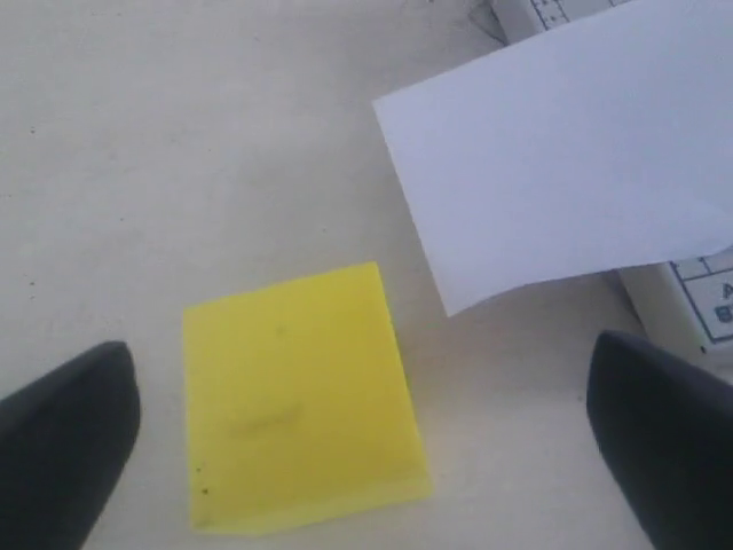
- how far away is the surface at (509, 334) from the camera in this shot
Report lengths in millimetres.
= 210
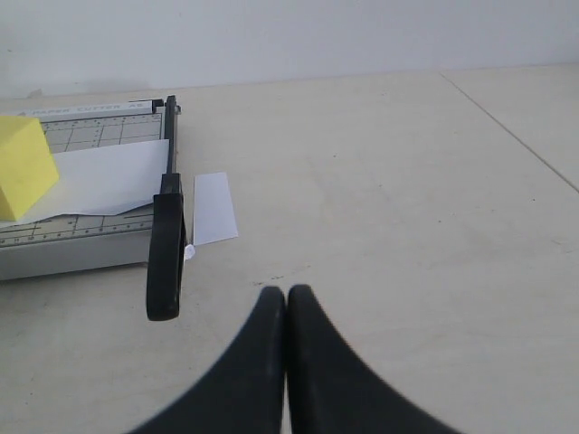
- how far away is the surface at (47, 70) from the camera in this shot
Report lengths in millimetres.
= 612
